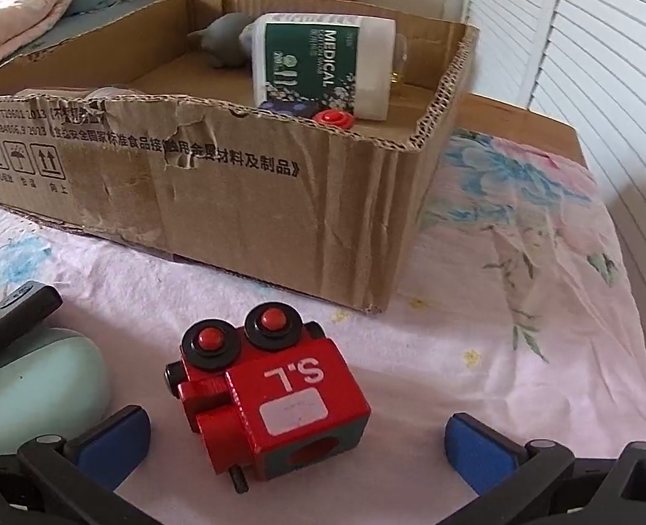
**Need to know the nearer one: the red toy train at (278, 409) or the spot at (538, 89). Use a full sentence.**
Between the red toy train at (278, 409) and the spot at (538, 89), the lens is nearest to the red toy train at (278, 409).

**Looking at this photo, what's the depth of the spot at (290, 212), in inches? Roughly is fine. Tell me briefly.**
The camera is separated from the spot at (290, 212) by 6in.

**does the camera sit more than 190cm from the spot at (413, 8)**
no

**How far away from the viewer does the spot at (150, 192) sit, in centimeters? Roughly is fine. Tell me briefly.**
The spot at (150, 192) lies at roughly 18cm from the camera.

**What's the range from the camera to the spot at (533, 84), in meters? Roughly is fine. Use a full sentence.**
The estimated depth of the spot at (533, 84) from the camera is 0.64m.

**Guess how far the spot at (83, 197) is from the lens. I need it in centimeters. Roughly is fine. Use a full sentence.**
In camera coordinates, the spot at (83, 197) has a depth of 19cm.

